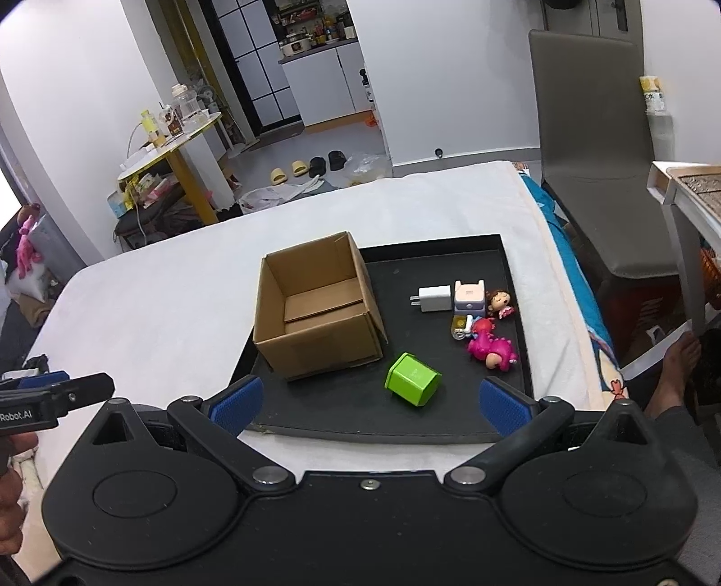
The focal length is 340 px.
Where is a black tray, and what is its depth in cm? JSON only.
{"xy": [349, 405], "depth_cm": 43.2}
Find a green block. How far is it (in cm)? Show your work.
Location: (409, 379)
Edge pixels: (391, 366), (433, 392)
Apparent size = sqrt((433 - 391)**2 + (392 - 366)**2) = 49 px
Actual size ~ 6.1 cm
Depth = focal length * actual size / apparent size = 340 * 6.1 / 49 = 42.3 cm
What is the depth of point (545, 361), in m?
0.39
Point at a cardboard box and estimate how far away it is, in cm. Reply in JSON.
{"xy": [314, 312], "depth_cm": 56.3}
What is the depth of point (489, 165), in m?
0.77
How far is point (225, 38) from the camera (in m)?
2.44
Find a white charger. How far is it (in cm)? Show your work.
Location: (431, 298)
Edge pixels: (410, 300), (451, 297)
Apparent size = sqrt((451 - 410)**2 + (300 - 297)**2) = 41 px
Actual size ~ 6.4 cm
Depth = focal length * actual size / apparent size = 340 * 6.4 / 41 = 53.1 cm
